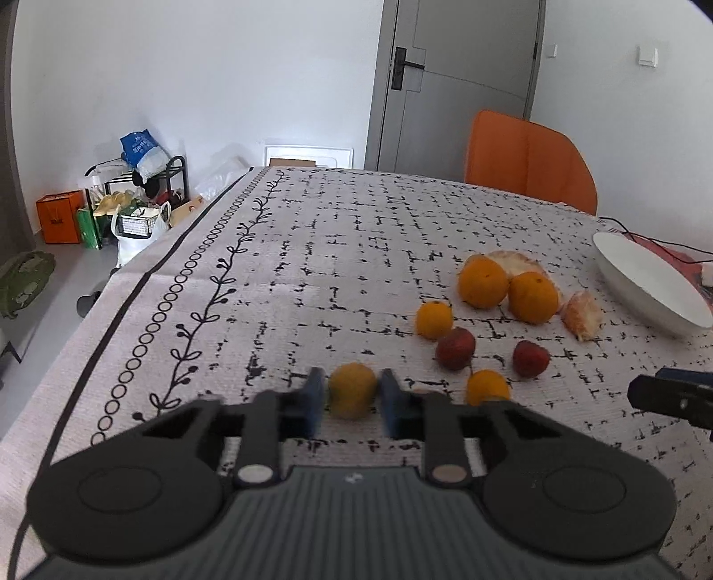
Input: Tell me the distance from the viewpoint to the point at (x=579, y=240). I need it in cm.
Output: That's 40.8 centimetres.
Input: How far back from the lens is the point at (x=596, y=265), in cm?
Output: Estimated at 34.7 centimetres.
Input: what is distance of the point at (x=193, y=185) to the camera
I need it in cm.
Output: Estimated at 166.6 centimetres.
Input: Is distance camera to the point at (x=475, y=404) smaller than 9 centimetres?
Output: no
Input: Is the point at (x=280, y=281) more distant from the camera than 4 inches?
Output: yes
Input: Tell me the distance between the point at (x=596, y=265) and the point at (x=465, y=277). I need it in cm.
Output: Around 25.9 centimetres.
